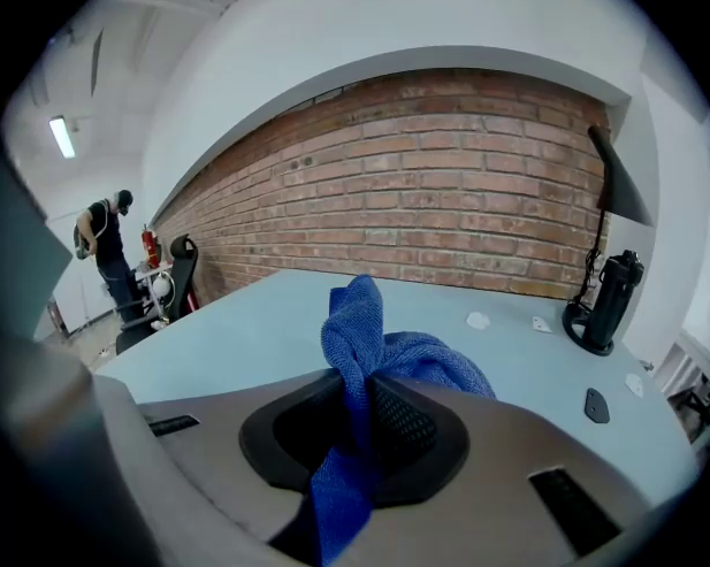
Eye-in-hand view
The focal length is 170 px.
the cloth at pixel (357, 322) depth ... 104 mm
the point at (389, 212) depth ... 525 mm
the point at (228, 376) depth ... 239 mm
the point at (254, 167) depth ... 694 mm
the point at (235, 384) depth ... 225 mm
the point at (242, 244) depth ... 929 mm
